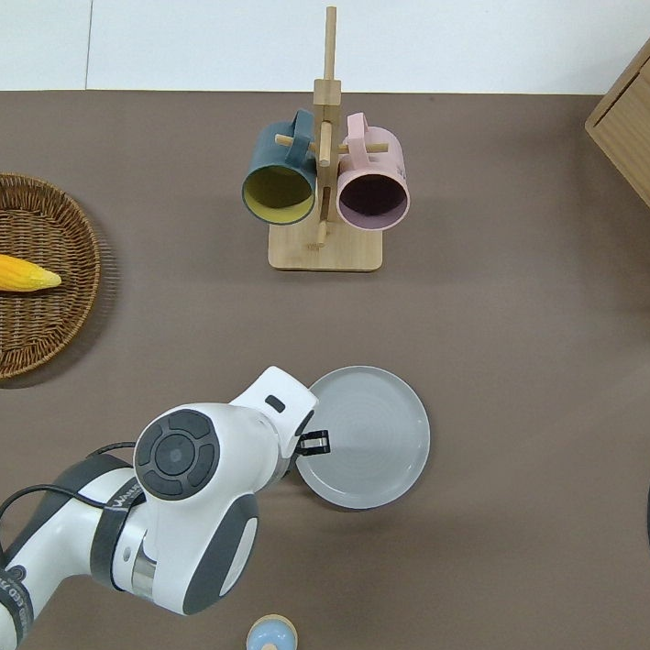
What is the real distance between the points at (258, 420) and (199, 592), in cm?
15.8
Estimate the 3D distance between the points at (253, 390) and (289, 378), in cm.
3.8
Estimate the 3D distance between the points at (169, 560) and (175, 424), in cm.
10.8
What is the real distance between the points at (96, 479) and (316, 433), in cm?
26.8
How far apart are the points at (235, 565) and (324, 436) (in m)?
0.226
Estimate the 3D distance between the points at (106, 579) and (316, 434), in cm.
28.4
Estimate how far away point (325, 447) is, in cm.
73.9
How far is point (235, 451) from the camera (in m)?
0.507
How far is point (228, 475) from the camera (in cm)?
50.3
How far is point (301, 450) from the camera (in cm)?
71.1
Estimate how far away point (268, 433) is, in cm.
59.7
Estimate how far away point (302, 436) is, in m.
0.725
